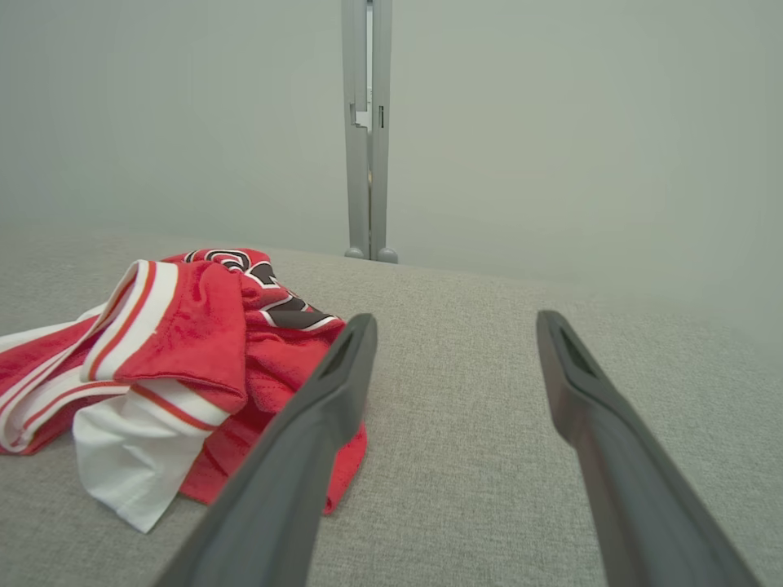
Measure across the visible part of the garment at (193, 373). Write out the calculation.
Physical size ≈ 19.0 cm
Edges: (9, 452), (332, 315)
Size in pixels = sqrt((332 - 9)^2 + (452 - 315)^2) = 351 px
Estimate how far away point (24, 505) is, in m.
0.19
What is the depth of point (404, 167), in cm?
72.7
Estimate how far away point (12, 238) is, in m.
0.43
